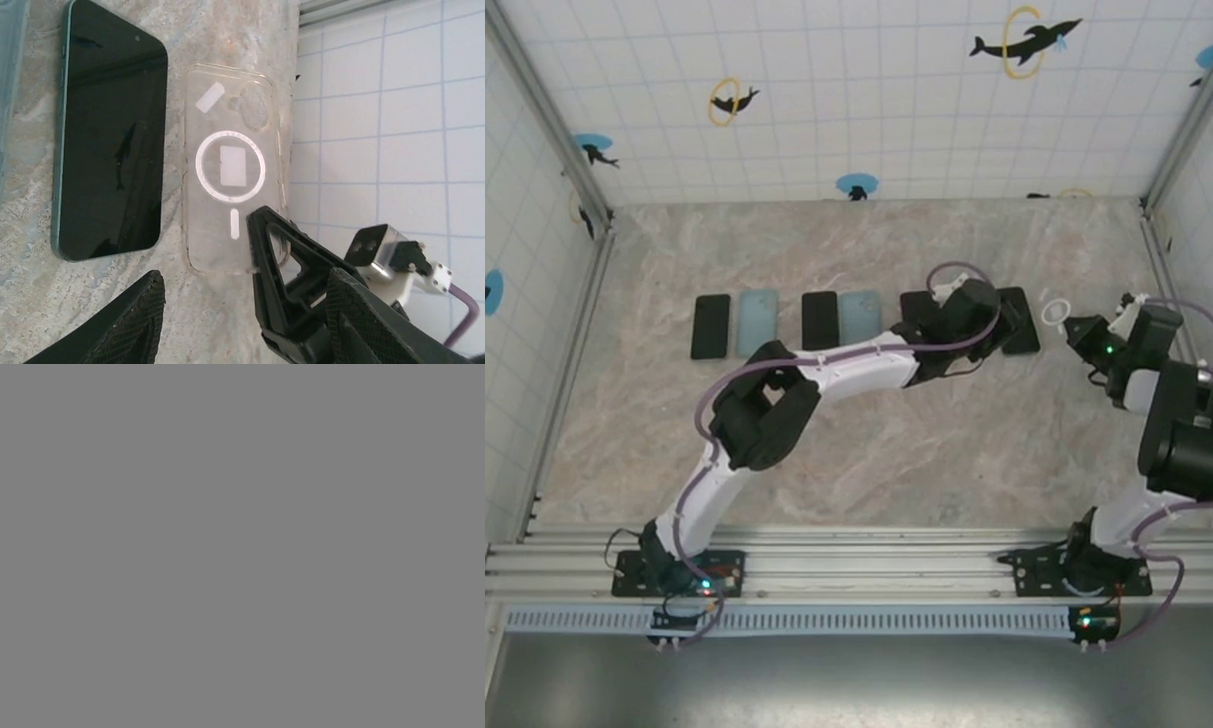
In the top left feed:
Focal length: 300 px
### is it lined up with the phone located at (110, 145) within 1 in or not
no

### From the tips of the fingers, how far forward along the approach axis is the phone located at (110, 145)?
approx. 98 mm

